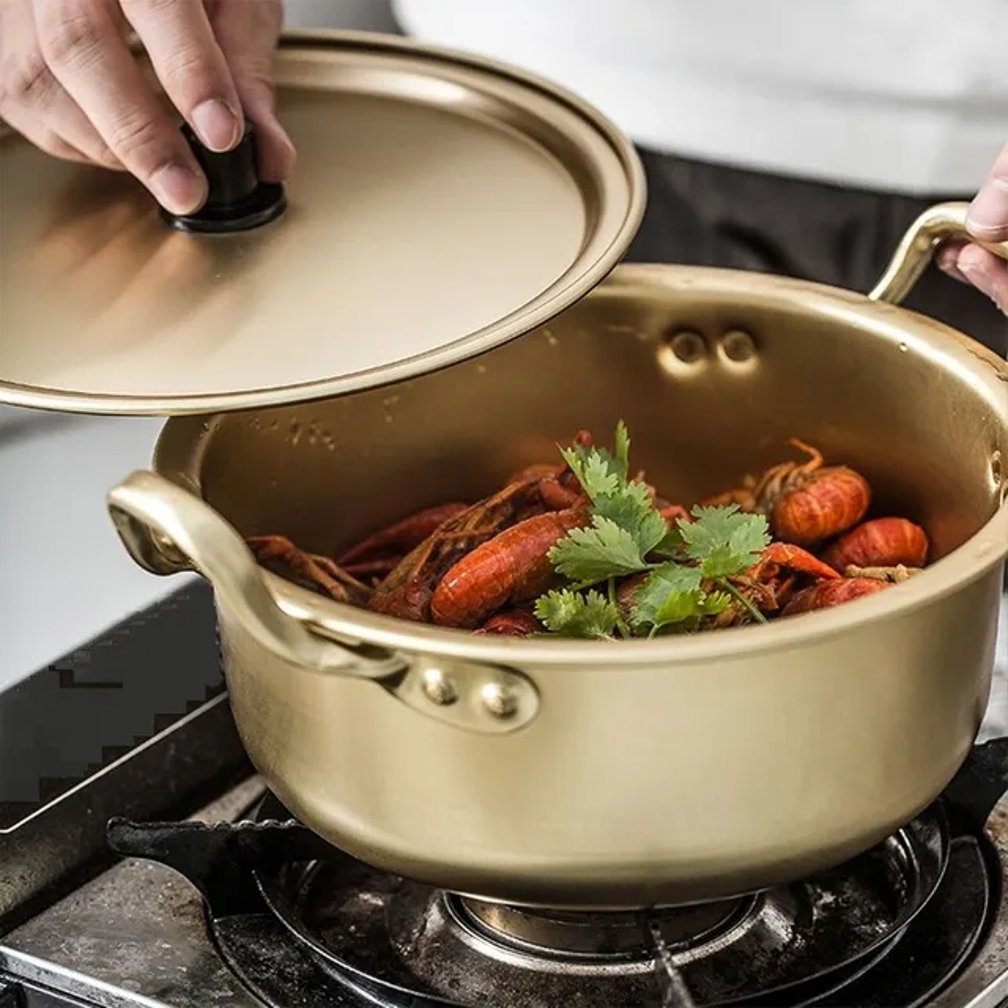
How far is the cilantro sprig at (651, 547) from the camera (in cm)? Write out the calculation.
Edges: (552, 547), (768, 547)
True size ≈ 6.5 cm
Apparent size = 768 - 552 = 216 px
Focal length ≈ 3230 px
Depth = focal length · true size / apparent size = 3230 · 6.5 / 216 = 97.2 cm
